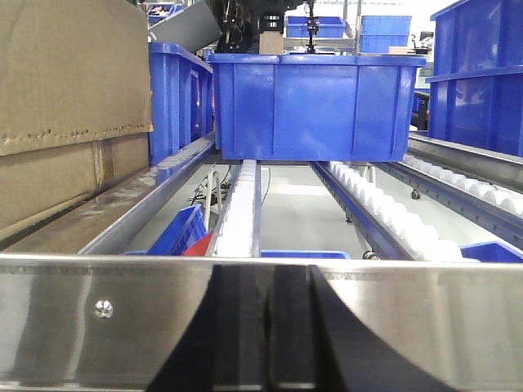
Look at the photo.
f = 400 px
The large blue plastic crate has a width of 17.6 cm.
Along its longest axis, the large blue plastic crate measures 33.0 cm.
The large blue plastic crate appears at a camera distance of 66.9 cm.
